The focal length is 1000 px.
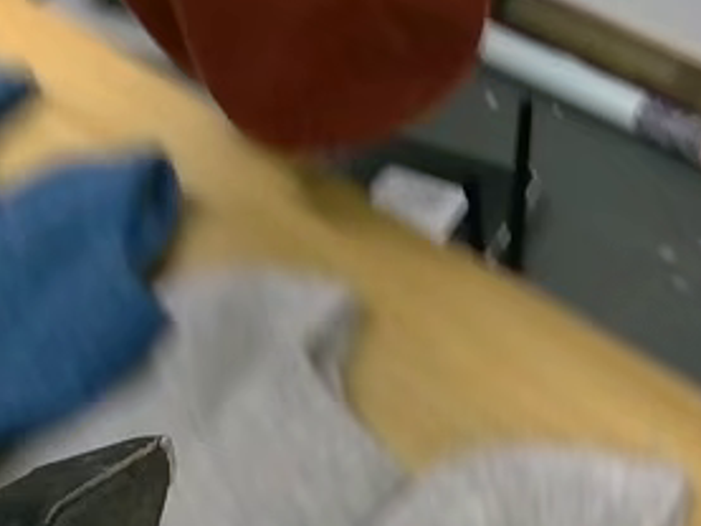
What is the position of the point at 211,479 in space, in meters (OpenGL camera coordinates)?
(-0.031, -0.049, -0.225)

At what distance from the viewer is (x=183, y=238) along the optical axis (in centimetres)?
27.9

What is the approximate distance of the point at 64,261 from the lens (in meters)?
0.266

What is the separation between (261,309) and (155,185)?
0.054 m

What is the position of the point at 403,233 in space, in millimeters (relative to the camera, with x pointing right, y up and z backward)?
(15, 7, -271)

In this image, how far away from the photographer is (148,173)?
281 mm

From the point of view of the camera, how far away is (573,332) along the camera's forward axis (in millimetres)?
247

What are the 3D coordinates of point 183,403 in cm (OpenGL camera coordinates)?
(-3.9, -3.4, -23.8)

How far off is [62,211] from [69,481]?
20.1 cm

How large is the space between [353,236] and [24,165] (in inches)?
4.21

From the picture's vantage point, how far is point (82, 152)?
31.0 centimetres

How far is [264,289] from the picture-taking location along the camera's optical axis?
0.840 feet

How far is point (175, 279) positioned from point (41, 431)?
0.056m

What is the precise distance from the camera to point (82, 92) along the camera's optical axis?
32.8cm

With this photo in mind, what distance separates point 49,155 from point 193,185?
0.163 ft

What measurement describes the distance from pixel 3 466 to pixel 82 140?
11.7 cm

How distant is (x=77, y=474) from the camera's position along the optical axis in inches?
3.51

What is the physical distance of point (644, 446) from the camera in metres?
0.221
